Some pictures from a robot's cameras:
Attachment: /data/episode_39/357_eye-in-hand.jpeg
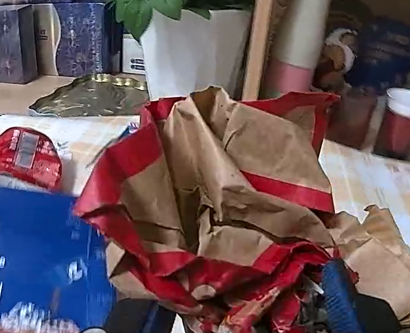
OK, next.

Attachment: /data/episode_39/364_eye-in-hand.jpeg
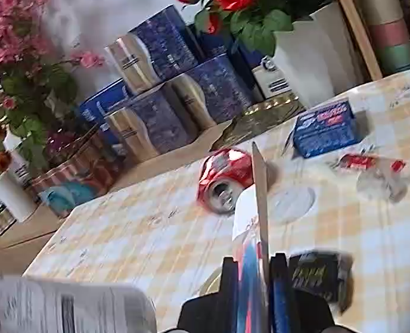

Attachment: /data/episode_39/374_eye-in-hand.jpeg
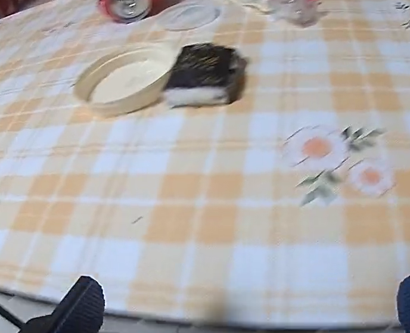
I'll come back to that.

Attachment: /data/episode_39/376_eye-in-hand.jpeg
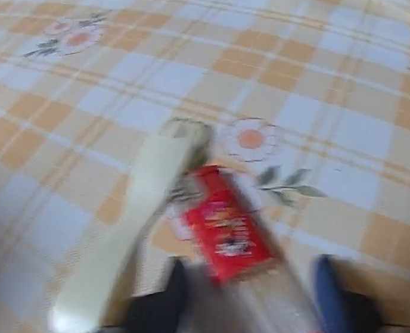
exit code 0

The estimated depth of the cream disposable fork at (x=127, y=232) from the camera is 6 in.
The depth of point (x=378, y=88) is 7 in.
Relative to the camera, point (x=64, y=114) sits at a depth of 8 in.
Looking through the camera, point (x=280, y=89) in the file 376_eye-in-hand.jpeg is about 7 in away.
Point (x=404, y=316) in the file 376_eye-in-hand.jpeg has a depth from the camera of 4 in.
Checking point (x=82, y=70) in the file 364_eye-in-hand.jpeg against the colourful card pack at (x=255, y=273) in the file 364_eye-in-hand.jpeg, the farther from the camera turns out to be point (x=82, y=70) in the file 364_eye-in-hand.jpeg.
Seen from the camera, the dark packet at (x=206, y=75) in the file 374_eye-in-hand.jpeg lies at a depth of 10 in.
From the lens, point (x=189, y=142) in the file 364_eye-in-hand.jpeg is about 37 in away.
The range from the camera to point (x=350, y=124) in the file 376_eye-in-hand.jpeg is 7 in.
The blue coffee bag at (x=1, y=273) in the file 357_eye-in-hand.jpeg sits 8 in from the camera.
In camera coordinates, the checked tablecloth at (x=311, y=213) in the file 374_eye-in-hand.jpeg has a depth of 7 in.
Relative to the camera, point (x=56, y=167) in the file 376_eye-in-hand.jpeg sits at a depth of 7 in.
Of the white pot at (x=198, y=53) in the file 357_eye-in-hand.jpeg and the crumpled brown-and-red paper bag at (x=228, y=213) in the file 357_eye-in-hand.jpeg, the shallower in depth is the crumpled brown-and-red paper bag.
